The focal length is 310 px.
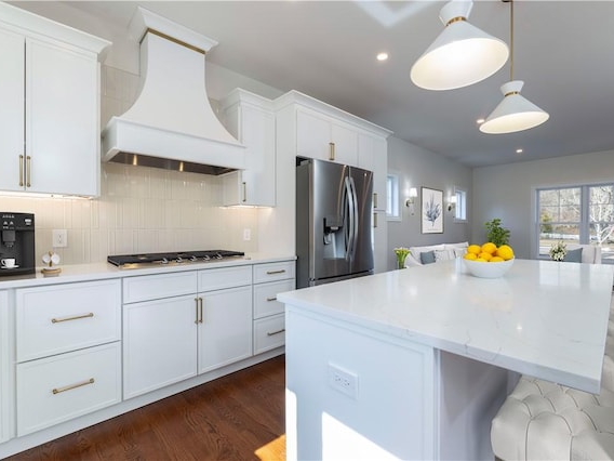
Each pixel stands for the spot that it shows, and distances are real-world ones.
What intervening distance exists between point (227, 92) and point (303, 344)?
270cm

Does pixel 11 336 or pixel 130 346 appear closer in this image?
pixel 11 336

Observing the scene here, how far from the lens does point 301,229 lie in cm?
287

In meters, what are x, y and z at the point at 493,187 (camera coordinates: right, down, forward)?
(4.51, -1.03, 7.28)

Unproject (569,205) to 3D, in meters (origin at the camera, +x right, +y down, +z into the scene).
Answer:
(5.62, -0.54, 6.41)

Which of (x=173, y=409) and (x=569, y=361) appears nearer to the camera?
(x=569, y=361)

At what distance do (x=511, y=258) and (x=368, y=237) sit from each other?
1.73m

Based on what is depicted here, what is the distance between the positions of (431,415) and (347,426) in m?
0.32

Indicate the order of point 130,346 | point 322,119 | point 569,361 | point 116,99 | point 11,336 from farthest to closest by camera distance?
1. point 322,119
2. point 116,99
3. point 130,346
4. point 11,336
5. point 569,361

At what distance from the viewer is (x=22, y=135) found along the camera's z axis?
1.78 metres

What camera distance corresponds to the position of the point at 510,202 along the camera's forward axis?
701cm

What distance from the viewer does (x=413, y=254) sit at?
4565 millimetres

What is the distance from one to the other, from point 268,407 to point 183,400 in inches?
23.7

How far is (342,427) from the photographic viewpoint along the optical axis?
101cm

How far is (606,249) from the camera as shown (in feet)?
19.6

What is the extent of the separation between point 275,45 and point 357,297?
7.74ft

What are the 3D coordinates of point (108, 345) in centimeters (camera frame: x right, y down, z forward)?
(-119, 69, 187)

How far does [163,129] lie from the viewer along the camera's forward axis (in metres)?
2.15

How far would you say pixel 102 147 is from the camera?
2.27m

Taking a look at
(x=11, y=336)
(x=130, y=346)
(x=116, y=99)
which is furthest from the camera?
(x=116, y=99)

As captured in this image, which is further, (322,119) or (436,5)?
(322,119)

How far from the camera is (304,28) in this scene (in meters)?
2.37

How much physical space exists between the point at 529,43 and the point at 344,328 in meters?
2.97
